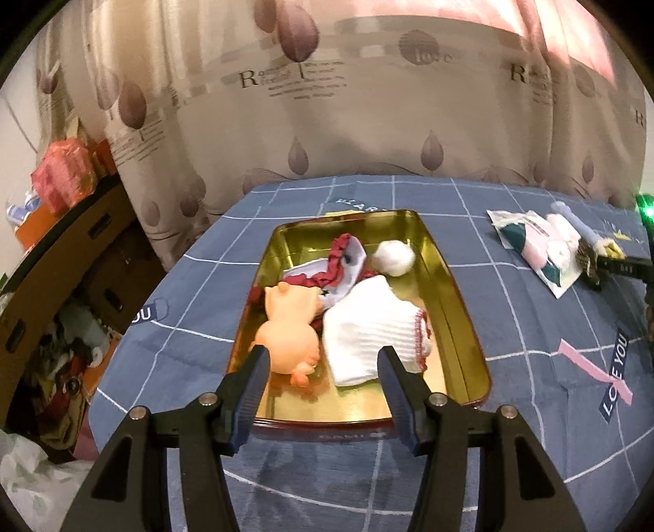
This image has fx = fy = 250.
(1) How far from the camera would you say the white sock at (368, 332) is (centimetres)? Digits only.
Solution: 17.7
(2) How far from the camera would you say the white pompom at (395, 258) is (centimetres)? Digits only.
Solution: 25.4
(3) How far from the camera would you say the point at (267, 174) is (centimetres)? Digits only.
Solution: 55.0
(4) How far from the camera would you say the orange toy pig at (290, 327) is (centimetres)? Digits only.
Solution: 18.7
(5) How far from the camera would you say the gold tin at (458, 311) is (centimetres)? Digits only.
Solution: 17.4
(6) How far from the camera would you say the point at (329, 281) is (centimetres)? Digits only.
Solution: 24.6
